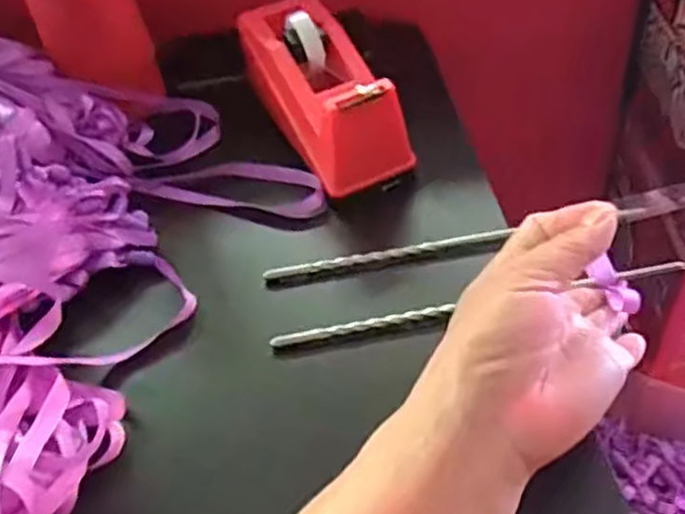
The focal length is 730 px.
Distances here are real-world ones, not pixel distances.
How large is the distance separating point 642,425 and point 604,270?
18.17 inches

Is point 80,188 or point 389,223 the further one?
point 389,223

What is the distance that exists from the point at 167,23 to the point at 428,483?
0.457 m

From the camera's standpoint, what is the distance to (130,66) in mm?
553

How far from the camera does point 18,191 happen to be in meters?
0.437

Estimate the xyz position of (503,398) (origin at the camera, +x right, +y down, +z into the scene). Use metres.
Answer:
(0.061, 0.054, 0.272)

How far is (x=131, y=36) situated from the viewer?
0.544m

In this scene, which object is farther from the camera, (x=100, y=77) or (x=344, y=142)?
(x=100, y=77)

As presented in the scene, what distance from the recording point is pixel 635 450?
74.4 cm

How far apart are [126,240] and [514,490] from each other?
0.921 ft

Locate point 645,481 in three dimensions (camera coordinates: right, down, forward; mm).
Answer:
(299, 222, 707)

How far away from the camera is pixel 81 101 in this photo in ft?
1.681

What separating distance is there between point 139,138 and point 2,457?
273 mm

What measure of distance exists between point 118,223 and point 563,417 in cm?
29.1

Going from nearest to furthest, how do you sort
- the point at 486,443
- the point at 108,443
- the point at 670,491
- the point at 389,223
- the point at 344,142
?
the point at 486,443, the point at 108,443, the point at 344,142, the point at 389,223, the point at 670,491

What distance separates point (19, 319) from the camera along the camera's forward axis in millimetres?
406

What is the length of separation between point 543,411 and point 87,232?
0.287m

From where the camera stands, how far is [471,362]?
27.6 cm

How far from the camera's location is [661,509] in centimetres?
68.2

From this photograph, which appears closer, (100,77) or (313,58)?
(313,58)

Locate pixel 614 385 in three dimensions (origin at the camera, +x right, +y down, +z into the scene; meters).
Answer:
(0.115, 0.054, 0.303)

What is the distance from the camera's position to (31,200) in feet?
1.435

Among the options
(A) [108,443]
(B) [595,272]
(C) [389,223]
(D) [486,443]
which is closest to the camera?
(D) [486,443]
